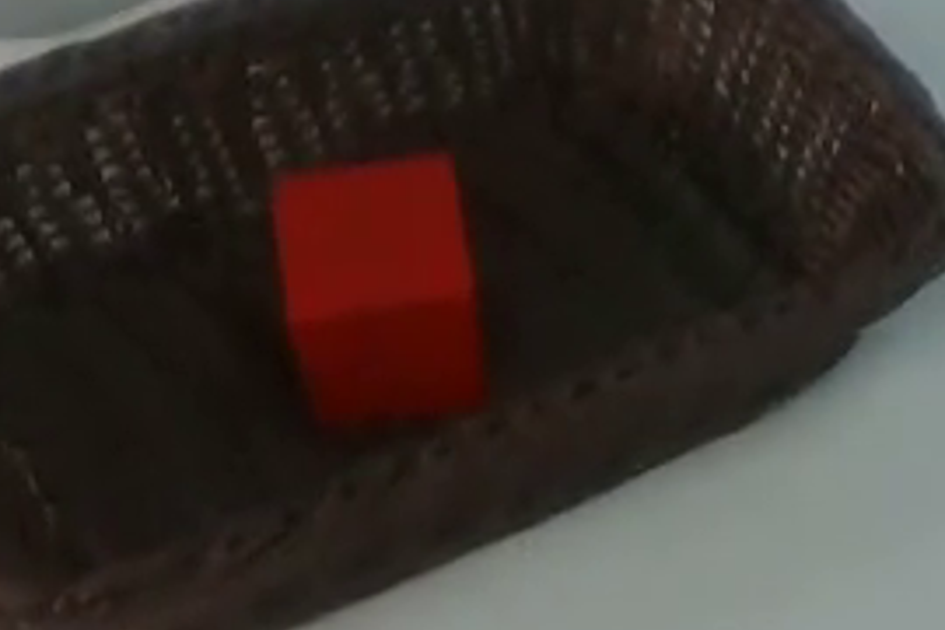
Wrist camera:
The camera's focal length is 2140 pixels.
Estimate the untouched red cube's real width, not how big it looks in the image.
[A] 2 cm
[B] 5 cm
[B]
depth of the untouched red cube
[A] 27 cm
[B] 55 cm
[B]
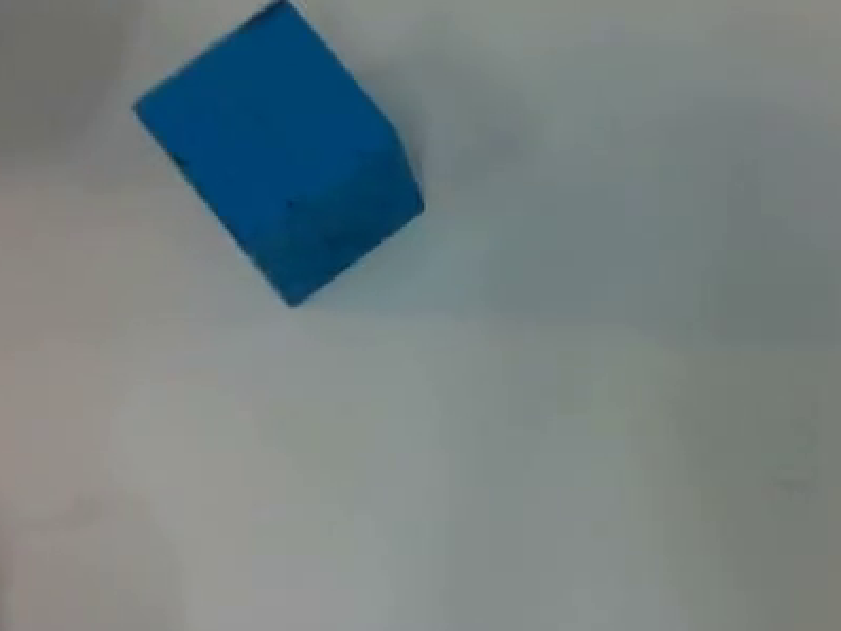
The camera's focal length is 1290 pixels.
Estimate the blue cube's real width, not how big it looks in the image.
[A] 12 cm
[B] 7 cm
[B]
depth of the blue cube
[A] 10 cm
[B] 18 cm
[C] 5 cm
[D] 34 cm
[D]
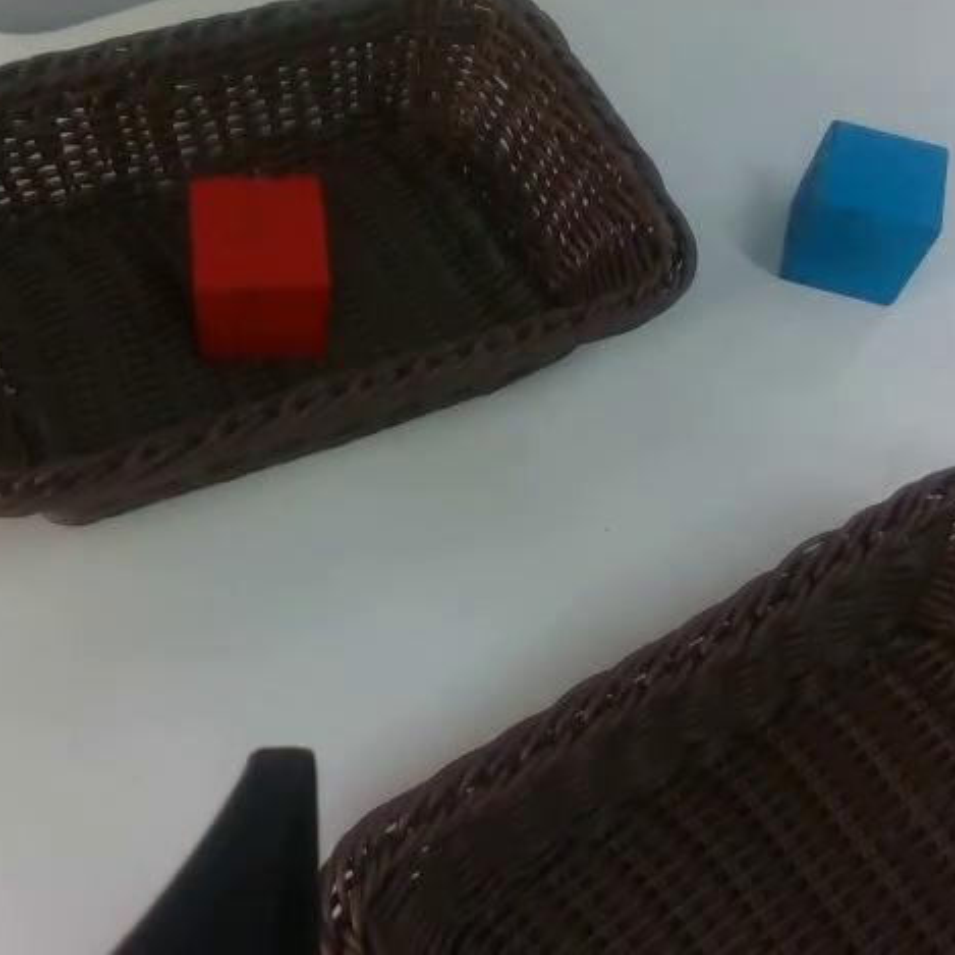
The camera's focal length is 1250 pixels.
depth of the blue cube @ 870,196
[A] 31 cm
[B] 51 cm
[B]
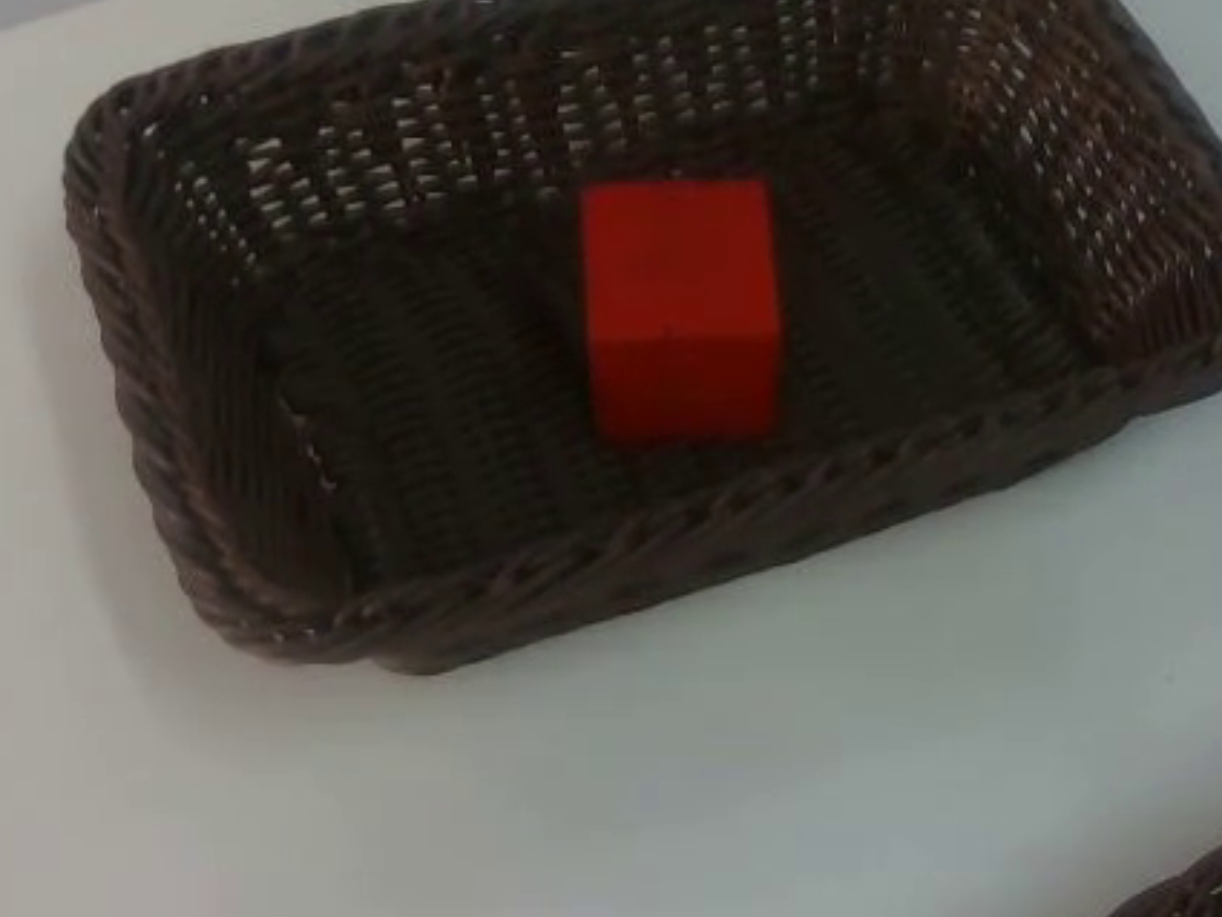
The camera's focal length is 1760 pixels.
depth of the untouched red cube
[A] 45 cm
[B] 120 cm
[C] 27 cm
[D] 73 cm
[A]
